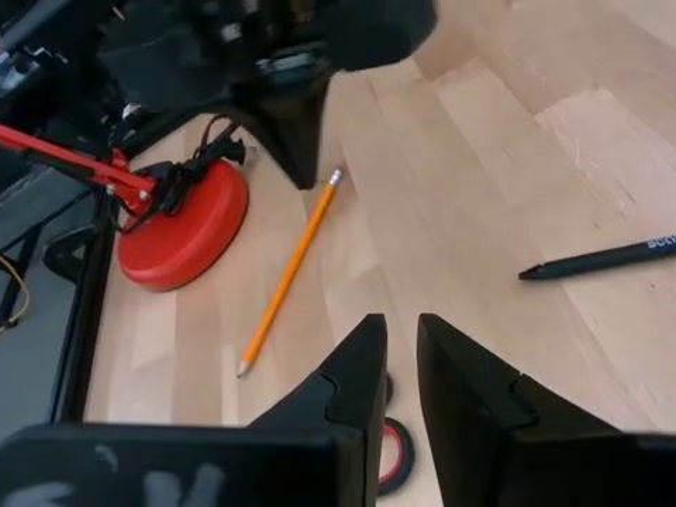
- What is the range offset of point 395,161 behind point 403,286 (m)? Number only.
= 0.070
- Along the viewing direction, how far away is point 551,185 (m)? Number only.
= 0.287
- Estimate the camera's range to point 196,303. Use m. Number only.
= 0.397
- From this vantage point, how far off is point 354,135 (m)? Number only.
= 0.416
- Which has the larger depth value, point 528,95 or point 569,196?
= point 528,95
